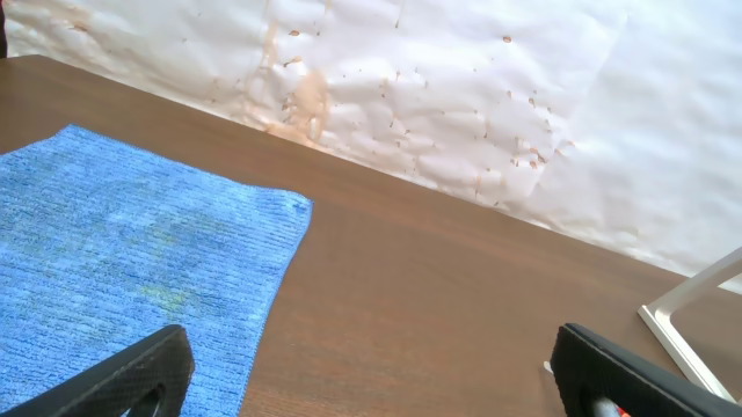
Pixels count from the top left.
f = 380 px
> How far are you from the cloth seen at (147,244)? Measure from the fingertips. I need it in inches.
11.5
